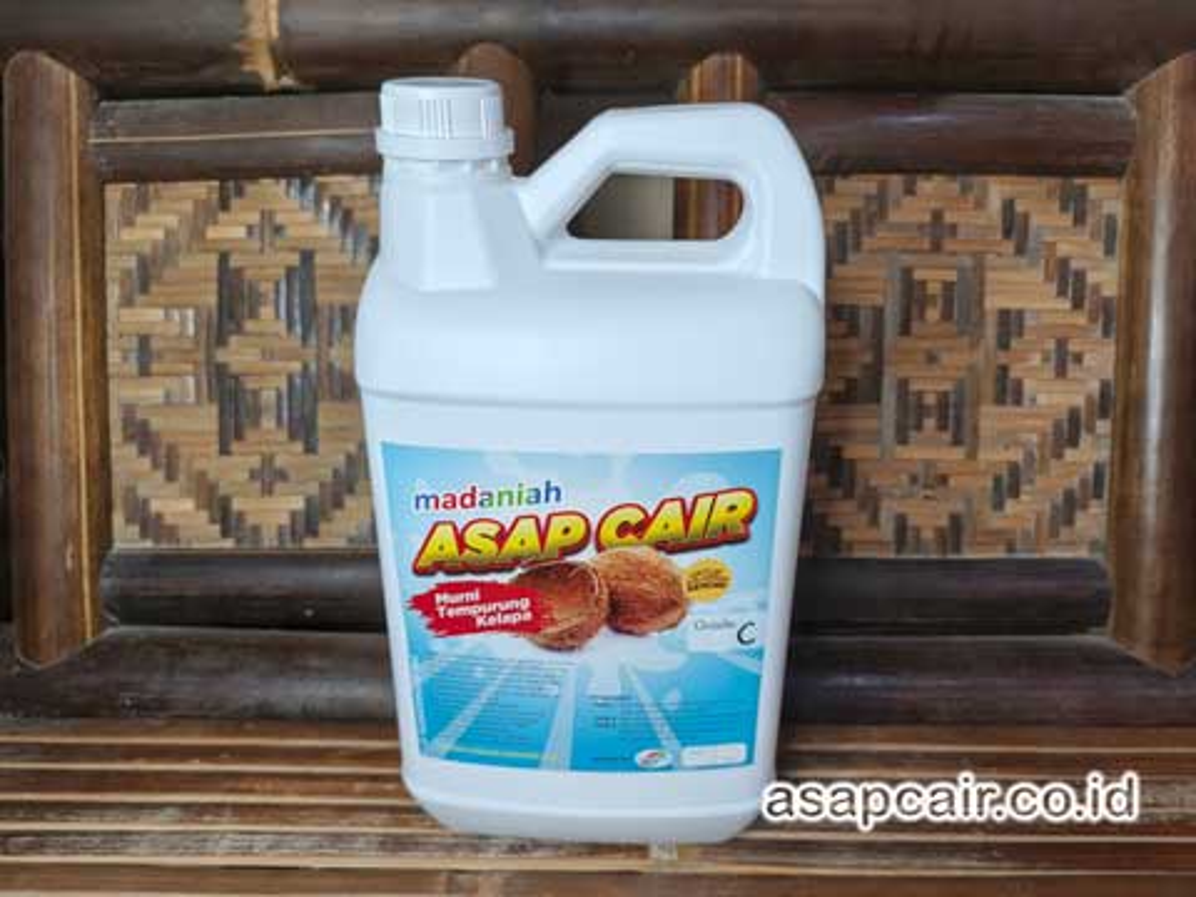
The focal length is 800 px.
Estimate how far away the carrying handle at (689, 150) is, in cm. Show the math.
Endpoints: (517, 186), (822, 224)
Actual size ~ 12.0 cm
Size in the image = sqrt((822 - 517)**2 + (224 - 186)**2) = 307 px
Depth = focal length * actual size / size in the image = 800 * 12.0 / 307 = 31.3 cm
